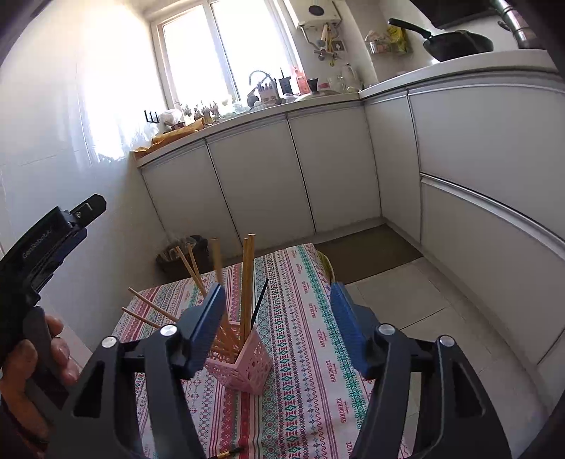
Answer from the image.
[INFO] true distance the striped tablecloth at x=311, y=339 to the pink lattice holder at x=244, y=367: 14.3 centimeters
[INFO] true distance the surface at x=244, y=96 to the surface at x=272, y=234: 108.5 centimeters
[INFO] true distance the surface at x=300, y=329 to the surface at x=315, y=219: 80.9 centimeters
